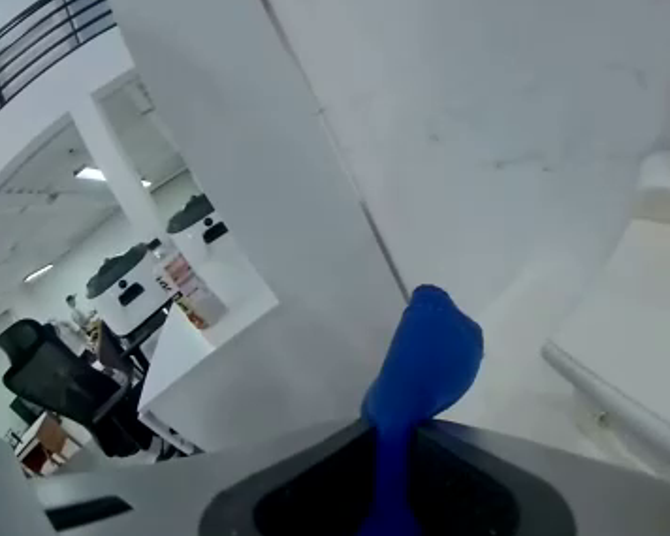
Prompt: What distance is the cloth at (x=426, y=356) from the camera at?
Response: Approx. 10.3cm

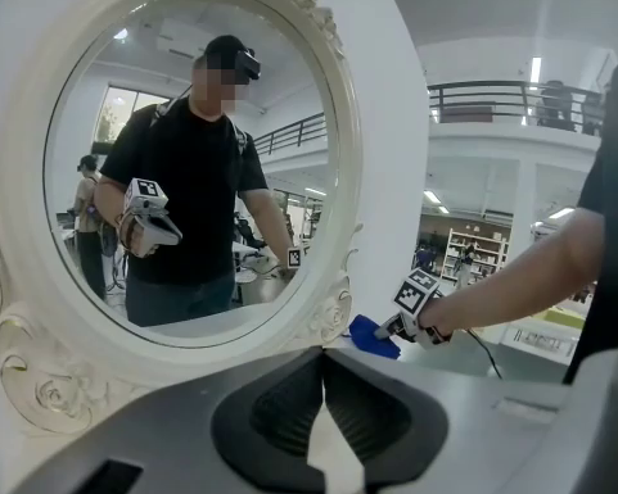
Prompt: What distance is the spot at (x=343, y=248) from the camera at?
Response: Approx. 42.4cm

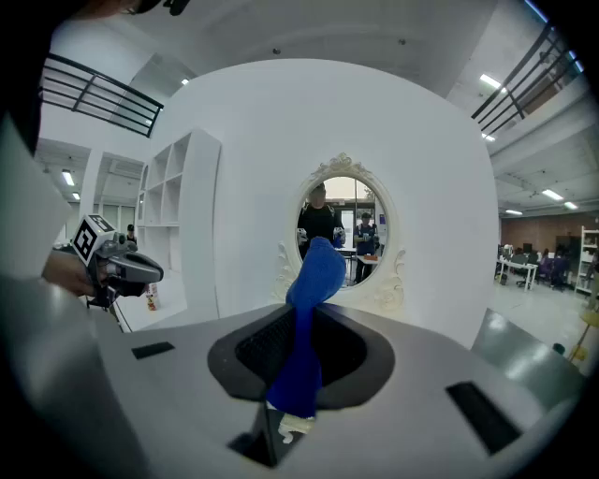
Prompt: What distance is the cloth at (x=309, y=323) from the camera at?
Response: Approx. 9.6cm

